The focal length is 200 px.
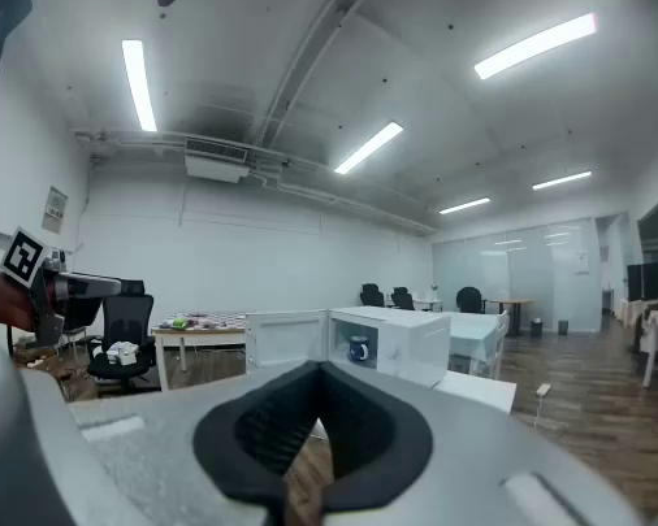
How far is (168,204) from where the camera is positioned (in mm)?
2749

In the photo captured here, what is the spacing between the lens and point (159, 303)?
102.03 inches

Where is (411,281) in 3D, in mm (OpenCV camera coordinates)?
(2480, 543, 5667)

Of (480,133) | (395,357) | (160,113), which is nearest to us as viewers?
(395,357)

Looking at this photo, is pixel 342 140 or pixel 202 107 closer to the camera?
pixel 202 107

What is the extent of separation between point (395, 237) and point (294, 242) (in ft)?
10.137

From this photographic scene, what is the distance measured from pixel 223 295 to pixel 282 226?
5.697 feet

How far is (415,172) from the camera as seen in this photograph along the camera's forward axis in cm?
445.6

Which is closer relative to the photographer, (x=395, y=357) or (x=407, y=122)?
(x=395, y=357)

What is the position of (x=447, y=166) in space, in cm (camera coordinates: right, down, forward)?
(286.6, -230.0, 407.5)

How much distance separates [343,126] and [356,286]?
3.355 meters

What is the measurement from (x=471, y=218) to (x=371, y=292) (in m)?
3.934

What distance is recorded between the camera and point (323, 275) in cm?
417.9

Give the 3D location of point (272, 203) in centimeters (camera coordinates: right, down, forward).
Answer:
(-112.3, -120.1, 374.0)

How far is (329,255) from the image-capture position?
169.64 inches

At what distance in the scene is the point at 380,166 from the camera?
433.1 centimetres

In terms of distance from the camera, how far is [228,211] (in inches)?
129.88

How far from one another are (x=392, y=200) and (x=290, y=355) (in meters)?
5.474

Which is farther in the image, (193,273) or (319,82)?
(193,273)

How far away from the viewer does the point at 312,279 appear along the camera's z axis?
405.1 centimetres

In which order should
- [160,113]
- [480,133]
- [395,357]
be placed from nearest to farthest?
[395,357] → [160,113] → [480,133]

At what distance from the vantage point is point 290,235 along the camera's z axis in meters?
3.886

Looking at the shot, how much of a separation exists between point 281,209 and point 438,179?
4.182m
